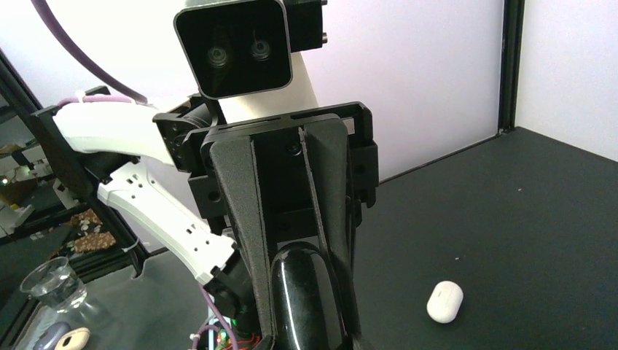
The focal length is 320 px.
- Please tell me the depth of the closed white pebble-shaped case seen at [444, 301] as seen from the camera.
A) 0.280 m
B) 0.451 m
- B) 0.451 m
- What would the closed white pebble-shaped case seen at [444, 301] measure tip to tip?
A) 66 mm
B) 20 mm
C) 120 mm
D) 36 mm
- A) 66 mm
